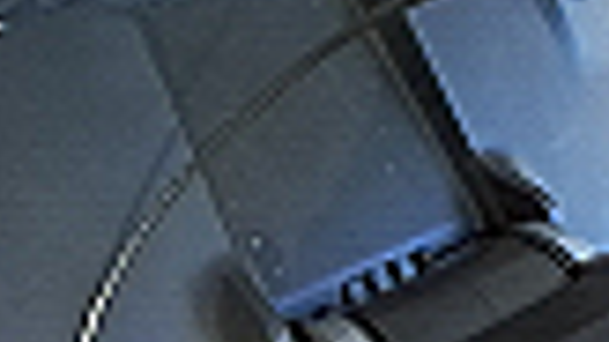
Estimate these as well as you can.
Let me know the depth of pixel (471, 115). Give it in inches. about 19.7 inches
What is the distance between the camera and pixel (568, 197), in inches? about 19.7 inches
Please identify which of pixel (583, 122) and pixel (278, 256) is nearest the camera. pixel (278, 256)
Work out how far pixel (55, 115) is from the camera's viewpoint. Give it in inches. about 16.7 inches
